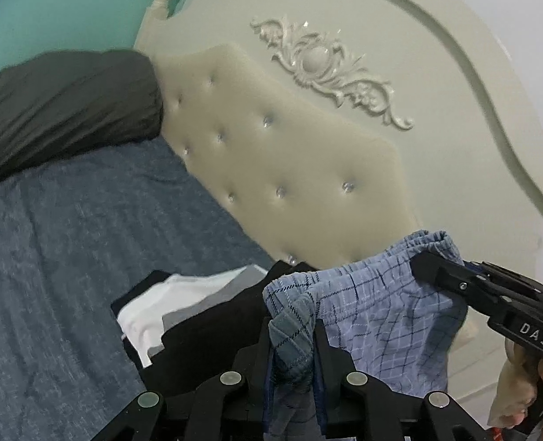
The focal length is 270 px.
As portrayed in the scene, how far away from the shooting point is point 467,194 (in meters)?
0.307

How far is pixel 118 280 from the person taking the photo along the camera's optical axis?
1.314 feet

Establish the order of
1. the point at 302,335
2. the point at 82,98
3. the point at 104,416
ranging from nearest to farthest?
the point at 302,335
the point at 104,416
the point at 82,98

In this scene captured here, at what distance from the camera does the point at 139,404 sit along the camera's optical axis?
0.188 ft

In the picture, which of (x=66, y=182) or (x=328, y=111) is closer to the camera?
(x=328, y=111)

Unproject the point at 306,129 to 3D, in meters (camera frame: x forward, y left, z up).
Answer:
(0.434, -0.057, 0.155)

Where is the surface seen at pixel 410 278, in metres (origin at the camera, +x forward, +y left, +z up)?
(0.162, -0.094, -0.037)

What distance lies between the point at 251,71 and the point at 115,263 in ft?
1.435

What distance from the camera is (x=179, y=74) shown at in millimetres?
593

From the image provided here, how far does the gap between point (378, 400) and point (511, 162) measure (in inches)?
14.82

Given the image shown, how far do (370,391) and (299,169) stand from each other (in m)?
0.421

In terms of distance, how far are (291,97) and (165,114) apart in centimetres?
40.5

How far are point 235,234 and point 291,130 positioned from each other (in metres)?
0.244

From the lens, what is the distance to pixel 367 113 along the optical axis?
0.373 m

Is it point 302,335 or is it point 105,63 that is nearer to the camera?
point 302,335

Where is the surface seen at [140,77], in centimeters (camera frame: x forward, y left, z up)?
(57.7, 34.6, 38.6)

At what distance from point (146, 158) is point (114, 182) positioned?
0.115m

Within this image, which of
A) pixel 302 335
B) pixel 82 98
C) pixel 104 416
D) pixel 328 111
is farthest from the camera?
pixel 82 98

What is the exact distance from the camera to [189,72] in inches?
22.46

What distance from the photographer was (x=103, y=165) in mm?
554

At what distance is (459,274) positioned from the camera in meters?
0.143

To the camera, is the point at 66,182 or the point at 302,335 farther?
the point at 66,182

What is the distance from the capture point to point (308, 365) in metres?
0.092
